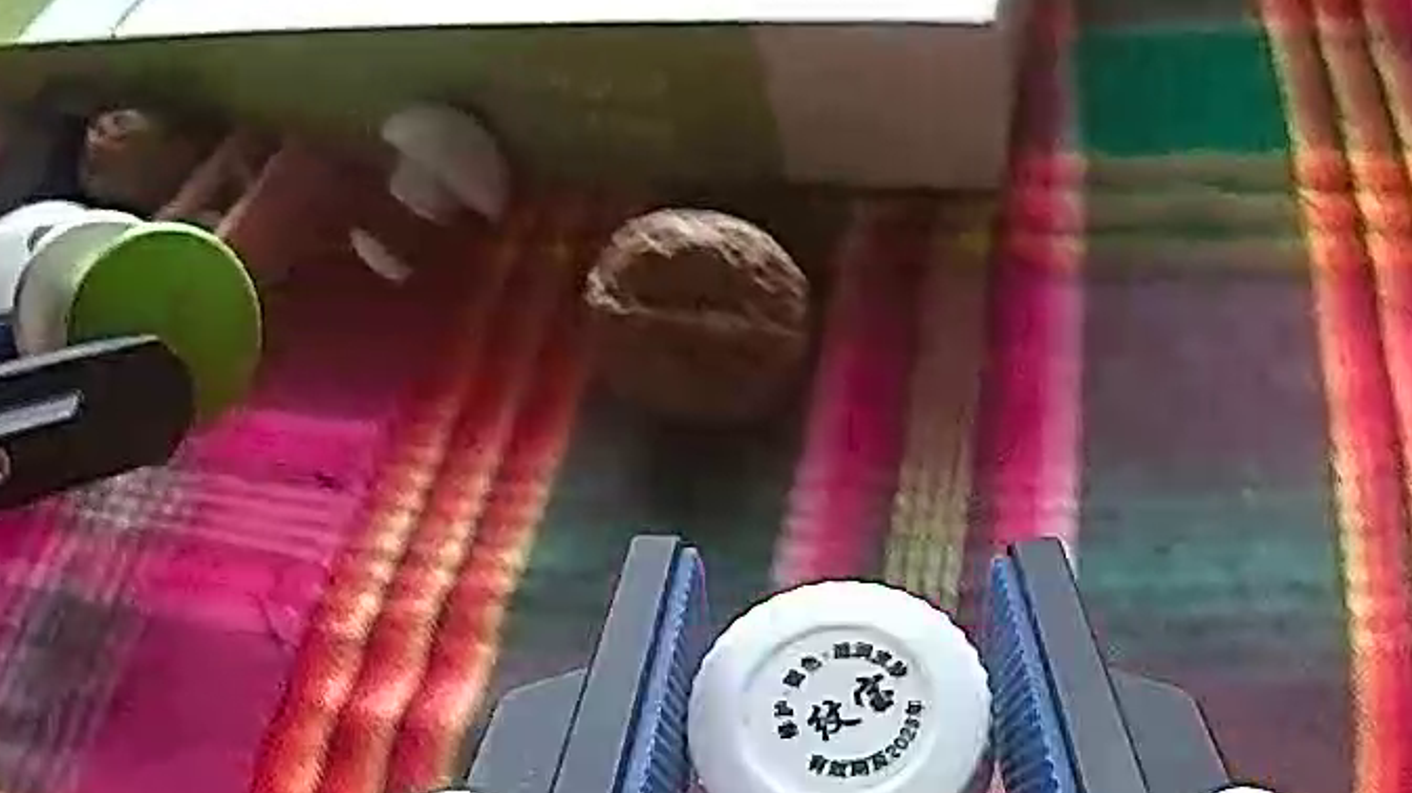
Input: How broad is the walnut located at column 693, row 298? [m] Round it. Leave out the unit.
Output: 0.03
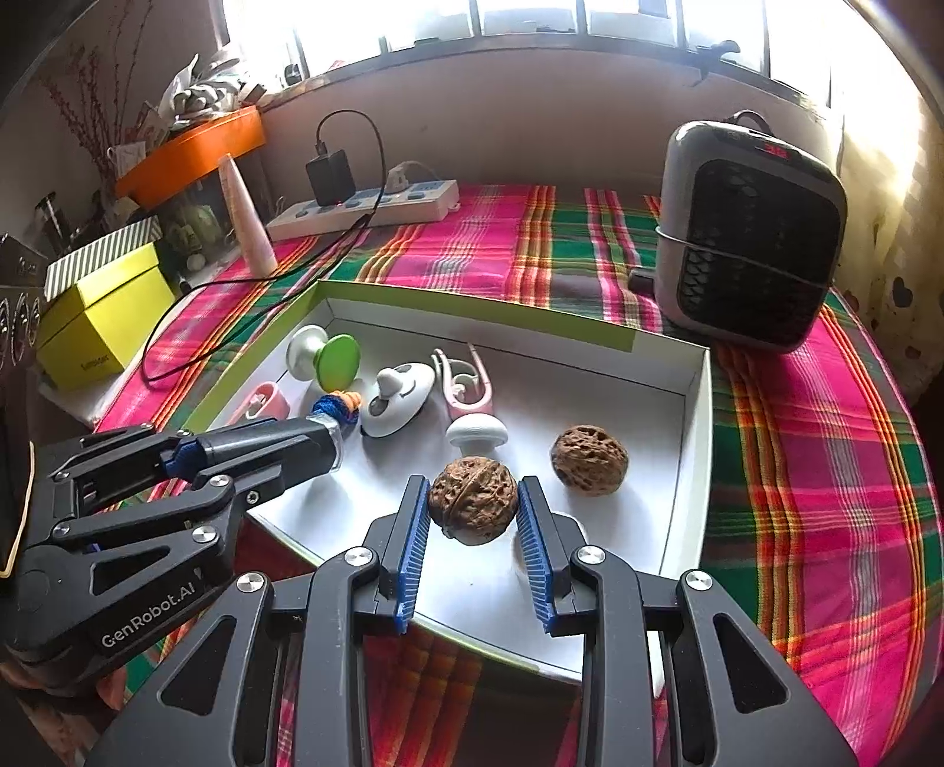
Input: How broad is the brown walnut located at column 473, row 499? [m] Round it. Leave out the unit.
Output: 0.03
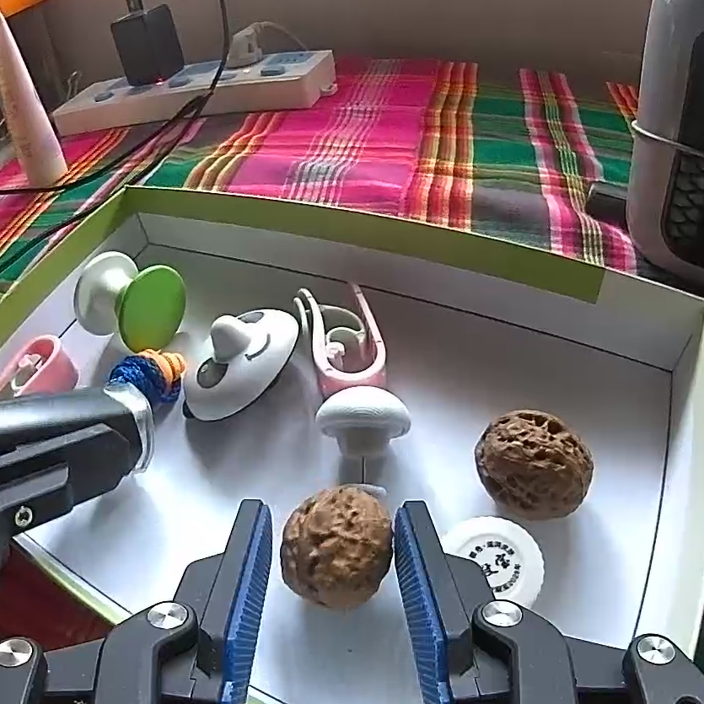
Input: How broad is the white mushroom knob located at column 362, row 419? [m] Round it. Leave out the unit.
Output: 0.02
